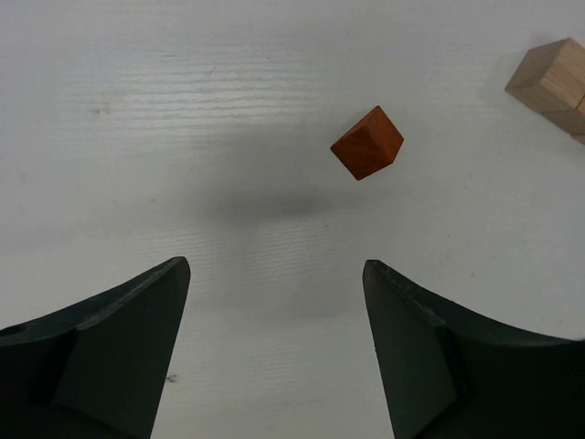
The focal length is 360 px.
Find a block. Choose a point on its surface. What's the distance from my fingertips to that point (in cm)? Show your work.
Where the fingertips would meet: at (275, 266), depth ≈ 14.9 cm
Block: at (370, 145), depth ≈ 21.2 cm
Ahead = object depth - fingertip depth = 21.2 - 14.9 = 6.3 cm
Right of the fingertips ≈ 5.4 cm
Down from the fingertips ≈ -6.4 cm
Total distance = sqrt(ahead^2 + right^2 + down^2) = sqrt(6.3^2 + 5.4^2 + (-6.4)^2) = 10.5 cm
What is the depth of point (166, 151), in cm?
21.6
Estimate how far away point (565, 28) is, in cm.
22.5
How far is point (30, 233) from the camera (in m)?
0.219
